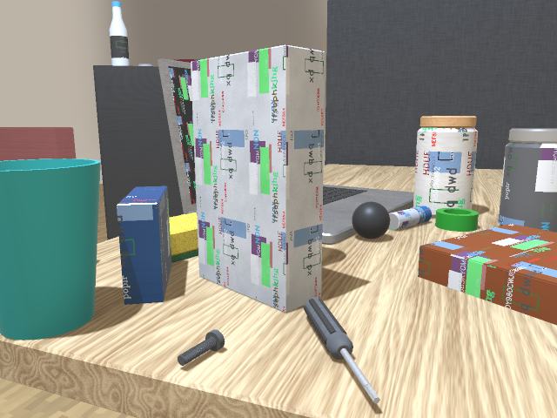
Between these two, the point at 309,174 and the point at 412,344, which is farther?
the point at 309,174

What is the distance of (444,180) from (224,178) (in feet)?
1.158

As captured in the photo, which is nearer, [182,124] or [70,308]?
[70,308]

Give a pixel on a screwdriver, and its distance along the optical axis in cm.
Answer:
(335, 340), 23.7 cm

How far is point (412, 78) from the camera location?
1214 mm

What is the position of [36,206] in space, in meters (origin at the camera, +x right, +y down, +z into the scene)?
(-0.134, -0.001, 0.243)

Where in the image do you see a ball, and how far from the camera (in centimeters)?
[371, 220], 46.5 centimeters

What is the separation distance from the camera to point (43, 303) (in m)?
0.260

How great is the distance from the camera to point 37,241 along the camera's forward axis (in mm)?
248

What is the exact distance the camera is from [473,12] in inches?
44.53

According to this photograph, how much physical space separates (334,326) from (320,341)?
0.017m

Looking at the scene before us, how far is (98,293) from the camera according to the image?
0.335 meters

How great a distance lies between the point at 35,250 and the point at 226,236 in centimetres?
13.1

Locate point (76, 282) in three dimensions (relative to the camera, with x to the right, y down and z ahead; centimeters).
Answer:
(-12.5, 4.5, 27.0)

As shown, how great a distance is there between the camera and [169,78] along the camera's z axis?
0.569m

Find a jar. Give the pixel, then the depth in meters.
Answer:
(446, 162), 0.565 meters

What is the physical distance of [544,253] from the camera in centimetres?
34.0

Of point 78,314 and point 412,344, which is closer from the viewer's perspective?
point 412,344

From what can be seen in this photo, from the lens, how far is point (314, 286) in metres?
0.317

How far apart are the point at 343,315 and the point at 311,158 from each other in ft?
0.353

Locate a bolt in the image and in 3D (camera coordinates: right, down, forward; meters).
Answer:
(210, 343), at (-0.038, 0.075, 0.244)
